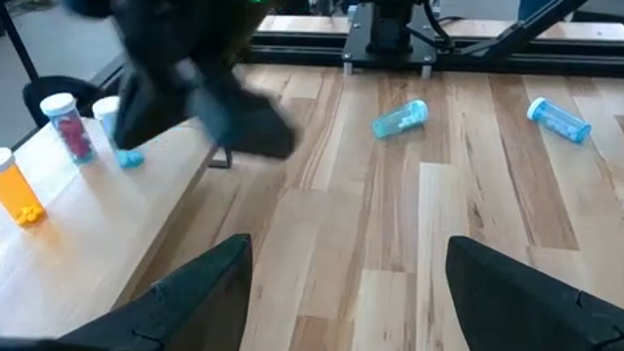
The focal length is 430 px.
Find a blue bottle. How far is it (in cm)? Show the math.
Position in the image: (556, 118)
Edge pixels: (531, 105), (588, 135)
Apparent size = sqrt((588 - 531)^2 + (135 - 105)^2) = 64 px
True size ≈ 6.6 cm
Depth = focal length * true size / apparent size = 430 * 6.6 / 64 = 44.3 cm
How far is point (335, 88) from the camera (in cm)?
57.4
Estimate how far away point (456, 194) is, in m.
0.409
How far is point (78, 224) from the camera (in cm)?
33.8
